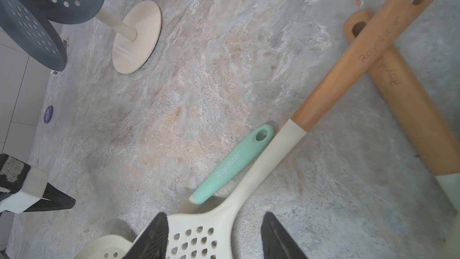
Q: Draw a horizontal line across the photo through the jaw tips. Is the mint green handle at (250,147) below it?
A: No.
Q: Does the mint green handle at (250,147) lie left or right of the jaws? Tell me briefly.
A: Looks like right.
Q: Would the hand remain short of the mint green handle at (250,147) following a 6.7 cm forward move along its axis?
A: yes
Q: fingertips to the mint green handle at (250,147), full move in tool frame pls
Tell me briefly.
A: Go 3.7 cm right, 2.1 cm down and 9.1 cm forward.
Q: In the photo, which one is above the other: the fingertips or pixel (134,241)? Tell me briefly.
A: The fingertips appear above pixel (134,241) in the photo.
